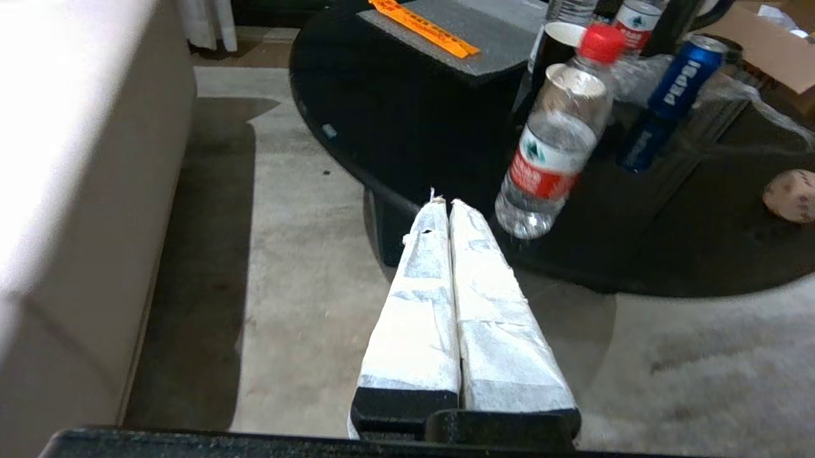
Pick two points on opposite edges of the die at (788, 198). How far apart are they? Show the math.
Actual span ≈ 6.7 cm
Opposite edges: (788, 170), (788, 221)
Span in the image = 221 - 170 = 51 px
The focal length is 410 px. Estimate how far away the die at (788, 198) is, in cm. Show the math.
Depth = focal length * actual span / span in the image = 410 * 6.7 / 51 = 53.9 cm
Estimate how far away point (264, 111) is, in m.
1.292
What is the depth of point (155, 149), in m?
0.703
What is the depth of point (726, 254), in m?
0.478
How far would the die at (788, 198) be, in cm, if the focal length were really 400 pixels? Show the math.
Depth = focal length * actual span / span in the image = 400 * 6.7 / 51 = 52.5 cm
